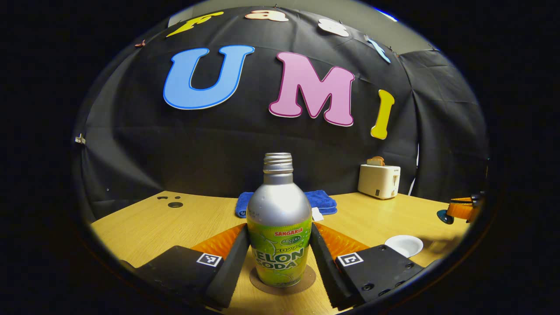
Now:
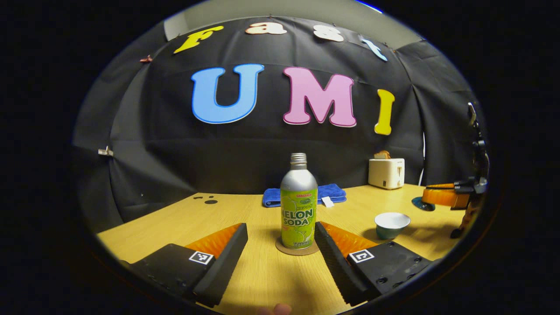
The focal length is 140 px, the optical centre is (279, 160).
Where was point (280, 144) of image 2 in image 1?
[261, 140]
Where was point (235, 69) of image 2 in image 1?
[221, 50]
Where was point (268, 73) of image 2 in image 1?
[258, 57]
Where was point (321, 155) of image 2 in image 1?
[308, 155]
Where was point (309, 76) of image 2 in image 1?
[306, 64]
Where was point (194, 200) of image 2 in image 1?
[158, 200]
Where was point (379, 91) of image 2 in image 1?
[380, 91]
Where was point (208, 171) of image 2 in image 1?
[174, 167]
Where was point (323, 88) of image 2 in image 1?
[321, 79]
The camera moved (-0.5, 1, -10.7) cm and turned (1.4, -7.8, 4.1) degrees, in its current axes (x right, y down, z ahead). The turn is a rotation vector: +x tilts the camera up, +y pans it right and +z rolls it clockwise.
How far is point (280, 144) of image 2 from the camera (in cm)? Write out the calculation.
In image 1: (261, 140)
Lens distortion: small
Without the rotation = (261, 140) rotated by (-1.4, 7.8, -4.1) degrees = (279, 144)
Disparity in x = 279 − 280 = -1 px, too small to triangulate
Estimated depth ≈ 57.9 cm
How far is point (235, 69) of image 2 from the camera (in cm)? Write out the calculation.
In image 1: (221, 50)
Lens distortion: too large to triangulate
Estimated depth ≈ 48.6 cm
